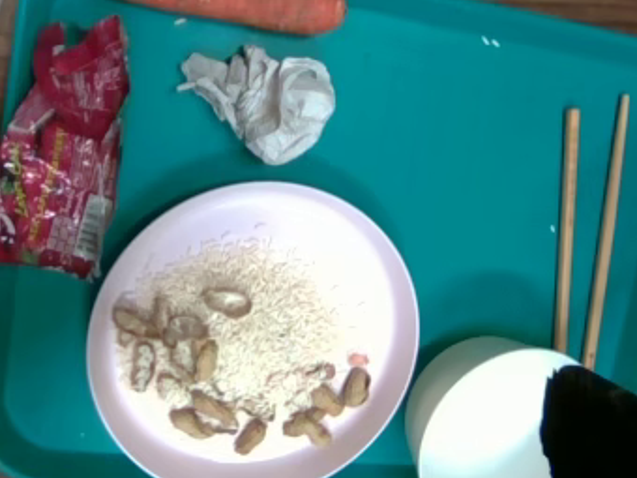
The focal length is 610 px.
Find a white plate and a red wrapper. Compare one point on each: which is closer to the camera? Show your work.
White plate: at (289, 216), depth ≈ 33.9 cm
Red wrapper: at (53, 179), depth ≈ 30.1 cm
Comparison: 30.1 < 33.9
Closer to the camera: red wrapper
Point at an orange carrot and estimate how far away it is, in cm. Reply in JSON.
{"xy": [295, 4], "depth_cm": 30.5}
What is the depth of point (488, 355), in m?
0.35
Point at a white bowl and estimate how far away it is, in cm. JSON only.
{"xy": [473, 413], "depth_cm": 38.7}
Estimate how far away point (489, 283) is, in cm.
37.9
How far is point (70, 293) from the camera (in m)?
0.33
